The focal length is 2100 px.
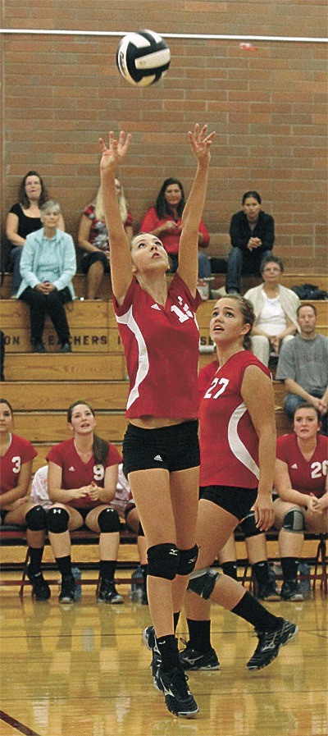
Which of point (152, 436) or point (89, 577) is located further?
point (89, 577)

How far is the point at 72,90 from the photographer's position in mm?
20351

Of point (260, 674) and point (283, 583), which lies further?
point (283, 583)

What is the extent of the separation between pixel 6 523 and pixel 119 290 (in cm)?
619

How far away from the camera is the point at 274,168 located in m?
20.8

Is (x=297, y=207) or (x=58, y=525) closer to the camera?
(x=58, y=525)

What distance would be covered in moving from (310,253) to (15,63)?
11.7 feet

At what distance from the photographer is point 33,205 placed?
19056 millimetres

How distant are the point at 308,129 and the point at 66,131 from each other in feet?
8.06

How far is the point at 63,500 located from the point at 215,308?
489 cm

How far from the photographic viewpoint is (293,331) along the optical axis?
1735 centimetres

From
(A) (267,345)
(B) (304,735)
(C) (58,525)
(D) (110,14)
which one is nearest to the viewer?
(B) (304,735)

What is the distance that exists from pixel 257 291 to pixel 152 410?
10.4 m

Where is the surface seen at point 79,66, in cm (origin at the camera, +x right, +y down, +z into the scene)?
(-81, -291, 2026)

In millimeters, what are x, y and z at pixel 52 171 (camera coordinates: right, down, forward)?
(-1089, -1907, 20413)

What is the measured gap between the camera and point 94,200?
65.8 feet

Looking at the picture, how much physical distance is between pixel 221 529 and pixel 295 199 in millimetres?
13085

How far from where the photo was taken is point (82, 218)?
19.6 m

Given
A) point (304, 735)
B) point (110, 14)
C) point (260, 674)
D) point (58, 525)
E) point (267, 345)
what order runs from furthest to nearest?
point (110, 14) > point (267, 345) > point (58, 525) > point (260, 674) > point (304, 735)

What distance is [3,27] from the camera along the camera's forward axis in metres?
19.9

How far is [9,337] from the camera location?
17823 millimetres

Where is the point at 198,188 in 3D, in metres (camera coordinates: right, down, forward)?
(0.13, -0.66, 7.74)

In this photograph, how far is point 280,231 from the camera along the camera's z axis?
21.0 metres
